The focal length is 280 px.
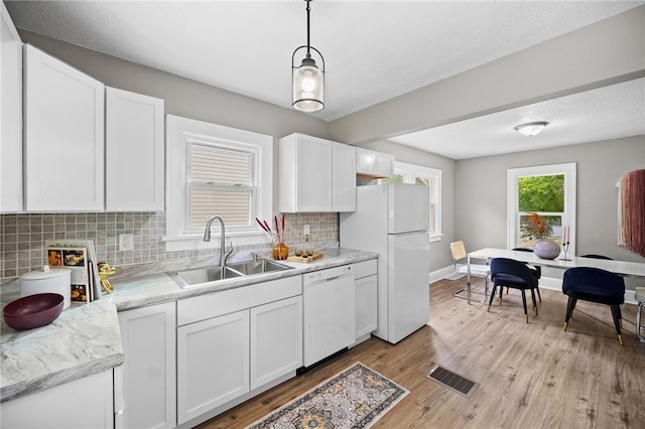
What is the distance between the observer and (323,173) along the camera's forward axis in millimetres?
2934

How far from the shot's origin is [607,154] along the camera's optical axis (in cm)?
431

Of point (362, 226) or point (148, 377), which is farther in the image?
point (362, 226)

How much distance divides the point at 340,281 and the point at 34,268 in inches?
84.4

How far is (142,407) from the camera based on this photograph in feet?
5.22

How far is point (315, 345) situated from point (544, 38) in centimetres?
283

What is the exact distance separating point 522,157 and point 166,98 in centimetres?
580

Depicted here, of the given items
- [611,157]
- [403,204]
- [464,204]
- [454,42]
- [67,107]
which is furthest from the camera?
[464,204]

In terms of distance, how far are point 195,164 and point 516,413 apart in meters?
3.11

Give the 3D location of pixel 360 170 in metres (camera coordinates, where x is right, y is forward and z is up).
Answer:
(0.45, 3.30, 0.52)

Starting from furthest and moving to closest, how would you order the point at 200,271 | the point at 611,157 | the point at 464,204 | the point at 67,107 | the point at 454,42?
the point at 464,204
the point at 611,157
the point at 200,271
the point at 454,42
the point at 67,107

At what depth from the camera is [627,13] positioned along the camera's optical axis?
1.58 meters

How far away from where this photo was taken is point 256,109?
279 cm

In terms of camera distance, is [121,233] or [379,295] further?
[379,295]

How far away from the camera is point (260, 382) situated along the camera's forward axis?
205cm

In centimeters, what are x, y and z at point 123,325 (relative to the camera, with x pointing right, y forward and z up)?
(-109, 151, -61)

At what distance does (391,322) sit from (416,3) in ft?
8.82

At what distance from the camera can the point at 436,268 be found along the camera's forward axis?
5.38m

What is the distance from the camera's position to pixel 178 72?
2.26 meters

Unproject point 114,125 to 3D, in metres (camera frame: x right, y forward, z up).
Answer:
(-1.30, 1.72, 0.56)

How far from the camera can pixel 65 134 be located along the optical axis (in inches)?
56.6

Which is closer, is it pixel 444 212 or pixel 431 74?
pixel 431 74

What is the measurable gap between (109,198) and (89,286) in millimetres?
526
